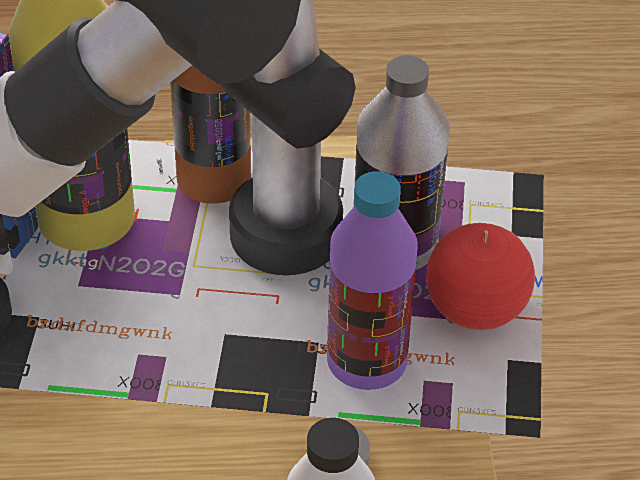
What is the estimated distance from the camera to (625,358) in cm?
228.8

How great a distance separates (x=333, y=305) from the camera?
3.662 ft

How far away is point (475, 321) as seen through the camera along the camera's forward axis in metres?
1.163

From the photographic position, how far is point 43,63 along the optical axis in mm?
850

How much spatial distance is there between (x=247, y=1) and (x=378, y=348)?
0.392m

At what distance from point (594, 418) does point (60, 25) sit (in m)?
1.301

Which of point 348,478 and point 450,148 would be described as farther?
point 450,148

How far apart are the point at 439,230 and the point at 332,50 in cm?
153.3

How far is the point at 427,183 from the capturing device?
46.21 inches

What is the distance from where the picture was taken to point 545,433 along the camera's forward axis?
219.5 centimetres

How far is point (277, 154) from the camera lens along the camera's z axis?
1162 mm

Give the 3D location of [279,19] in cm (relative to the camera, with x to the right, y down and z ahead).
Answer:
(-2.0, -11.1, 81.7)

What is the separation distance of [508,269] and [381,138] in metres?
0.129

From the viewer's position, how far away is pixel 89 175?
46.87 inches

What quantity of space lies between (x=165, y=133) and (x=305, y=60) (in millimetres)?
1508

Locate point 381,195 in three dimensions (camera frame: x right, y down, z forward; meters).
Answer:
(0.040, -0.029, 1.047)

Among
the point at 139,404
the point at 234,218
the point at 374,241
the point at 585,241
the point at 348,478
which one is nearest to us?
the point at 348,478

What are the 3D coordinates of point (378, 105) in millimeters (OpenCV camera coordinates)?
(41, -95, 1151)

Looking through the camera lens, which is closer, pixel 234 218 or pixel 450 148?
pixel 234 218

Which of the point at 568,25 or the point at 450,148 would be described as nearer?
the point at 450,148

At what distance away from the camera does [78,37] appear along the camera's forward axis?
0.846 meters

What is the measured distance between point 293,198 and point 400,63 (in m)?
0.133

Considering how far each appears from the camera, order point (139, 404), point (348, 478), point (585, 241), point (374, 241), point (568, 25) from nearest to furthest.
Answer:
point (348, 478) < point (374, 241) < point (139, 404) < point (585, 241) < point (568, 25)
